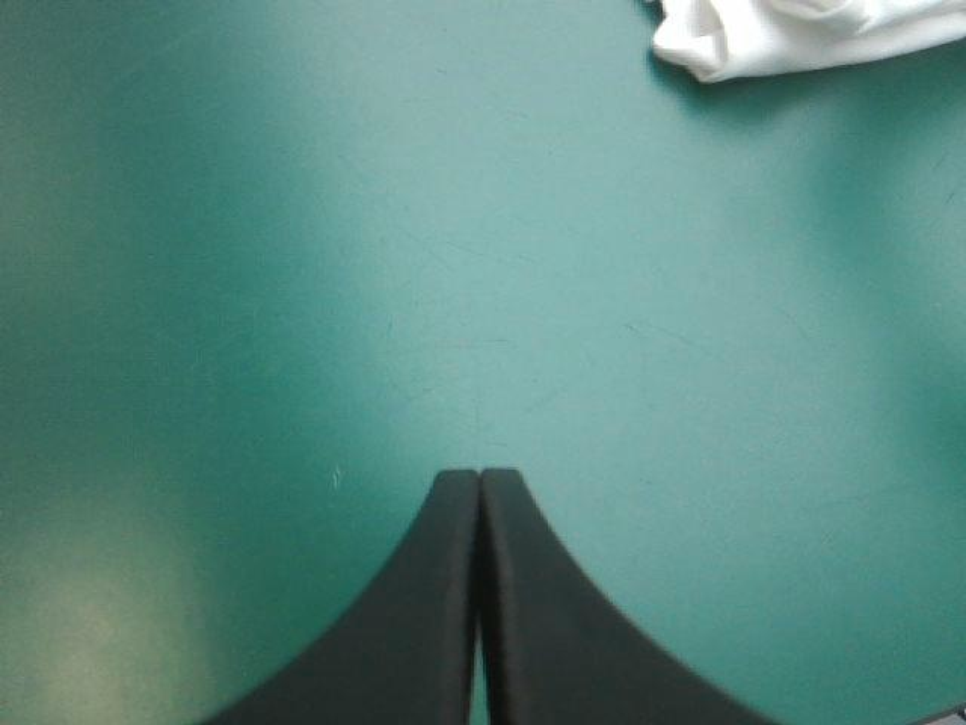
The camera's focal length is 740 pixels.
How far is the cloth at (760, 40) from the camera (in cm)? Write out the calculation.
True span ≈ 16.1 cm
Edges: (654, 40), (954, 40)
Apparent span = 954 − 654 = 300 px
Depth = focal length × true span ÷ apparent span = 740 × 16.1 ÷ 300 = 39.7 cm
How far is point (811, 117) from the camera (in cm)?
38.1
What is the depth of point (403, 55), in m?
0.373
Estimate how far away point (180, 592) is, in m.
0.306
